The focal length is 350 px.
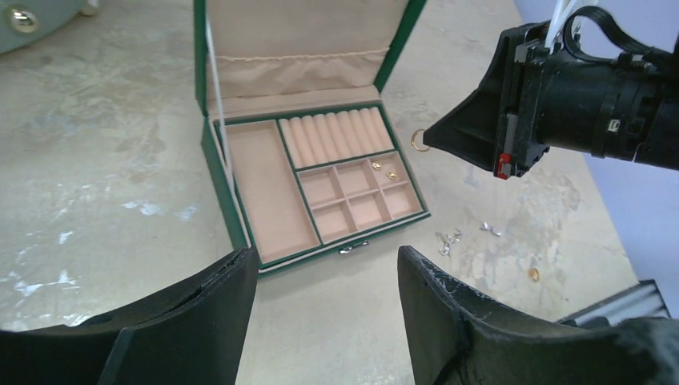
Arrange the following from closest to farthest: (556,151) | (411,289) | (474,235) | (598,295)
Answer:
(411,289) → (474,235) → (598,295) → (556,151)

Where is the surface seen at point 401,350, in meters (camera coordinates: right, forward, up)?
(0.069, 0.416, -0.188)

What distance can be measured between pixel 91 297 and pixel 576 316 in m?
0.669

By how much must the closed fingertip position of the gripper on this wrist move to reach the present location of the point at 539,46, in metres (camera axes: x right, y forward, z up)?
(0.123, 0.053, 0.113)

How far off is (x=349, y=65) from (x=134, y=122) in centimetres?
24.9

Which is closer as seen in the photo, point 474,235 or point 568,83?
point 568,83

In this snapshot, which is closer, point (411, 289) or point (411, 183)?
point (411, 289)

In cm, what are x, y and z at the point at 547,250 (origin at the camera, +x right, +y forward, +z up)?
(34.7, 58.5, -9.4)

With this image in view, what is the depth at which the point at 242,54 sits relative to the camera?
32.6 cm

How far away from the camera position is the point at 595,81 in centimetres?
20.1

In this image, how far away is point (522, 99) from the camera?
0.218 meters

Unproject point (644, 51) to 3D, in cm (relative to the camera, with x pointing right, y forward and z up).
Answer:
(16.5, 18.8, 7.9)

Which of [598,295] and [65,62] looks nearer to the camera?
[65,62]

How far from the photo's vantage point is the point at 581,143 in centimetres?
21.6

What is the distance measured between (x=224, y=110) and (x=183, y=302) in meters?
0.308

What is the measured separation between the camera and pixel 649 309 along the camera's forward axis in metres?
0.638

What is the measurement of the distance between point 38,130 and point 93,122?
4.5cm

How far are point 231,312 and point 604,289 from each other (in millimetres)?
729

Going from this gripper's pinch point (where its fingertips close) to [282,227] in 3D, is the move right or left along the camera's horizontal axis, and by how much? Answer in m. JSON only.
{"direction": "left", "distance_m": 0.058}

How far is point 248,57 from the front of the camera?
0.332 meters

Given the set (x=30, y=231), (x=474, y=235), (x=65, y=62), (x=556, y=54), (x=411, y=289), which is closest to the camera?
(x=411, y=289)

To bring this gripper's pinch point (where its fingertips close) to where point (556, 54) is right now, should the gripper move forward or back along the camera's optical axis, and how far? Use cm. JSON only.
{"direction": "forward", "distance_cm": 6.1}

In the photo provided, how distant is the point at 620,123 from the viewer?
0.195 metres

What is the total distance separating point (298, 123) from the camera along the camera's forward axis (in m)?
0.394

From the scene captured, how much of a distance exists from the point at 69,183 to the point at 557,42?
0.426 metres

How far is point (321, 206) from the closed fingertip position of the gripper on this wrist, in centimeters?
22.6

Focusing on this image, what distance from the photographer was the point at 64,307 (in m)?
0.299
